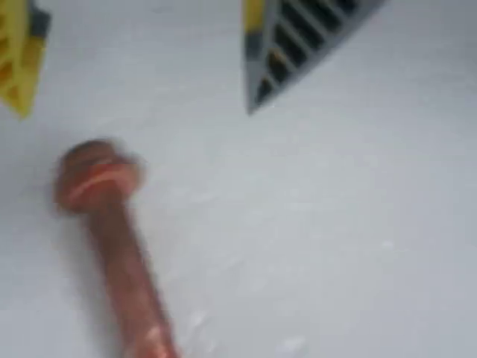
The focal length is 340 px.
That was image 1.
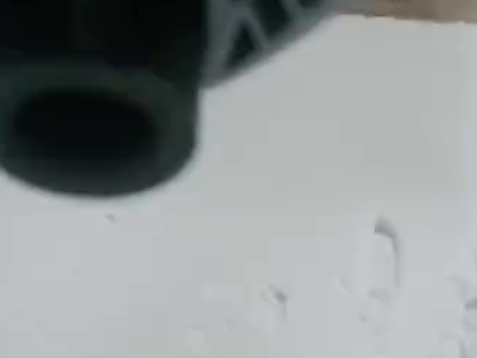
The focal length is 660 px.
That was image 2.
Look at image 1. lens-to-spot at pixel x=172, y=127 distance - 16.2 centimeters.
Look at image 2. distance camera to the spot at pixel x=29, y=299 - 23.7 centimeters.
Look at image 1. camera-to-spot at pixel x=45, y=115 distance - 16.4 centimeters.
